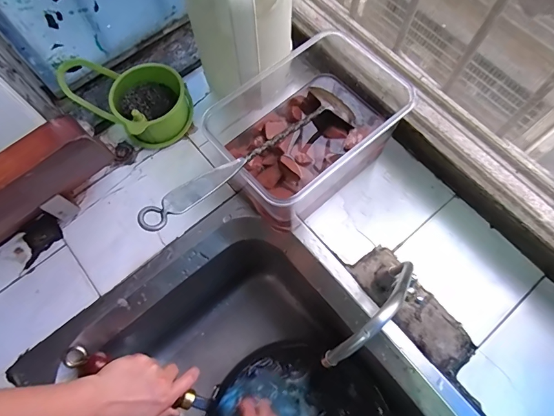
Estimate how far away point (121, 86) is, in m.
0.50
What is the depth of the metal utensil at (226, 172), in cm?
41.3
